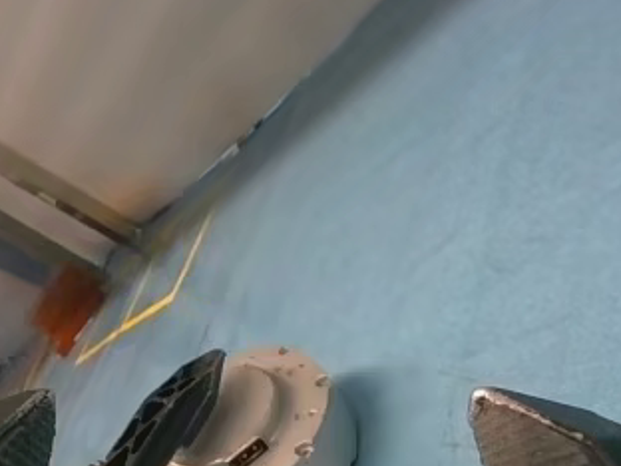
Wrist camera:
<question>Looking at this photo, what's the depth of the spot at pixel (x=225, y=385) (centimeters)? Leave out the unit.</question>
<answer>33.1</answer>
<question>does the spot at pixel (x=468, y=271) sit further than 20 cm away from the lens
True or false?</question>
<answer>True.</answer>
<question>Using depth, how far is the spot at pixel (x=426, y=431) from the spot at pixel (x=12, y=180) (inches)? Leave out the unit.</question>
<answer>29.7</answer>
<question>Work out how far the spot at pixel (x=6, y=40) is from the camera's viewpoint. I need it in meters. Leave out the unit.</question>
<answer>0.785</answer>
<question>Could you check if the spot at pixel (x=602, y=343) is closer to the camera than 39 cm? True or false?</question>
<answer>True.</answer>
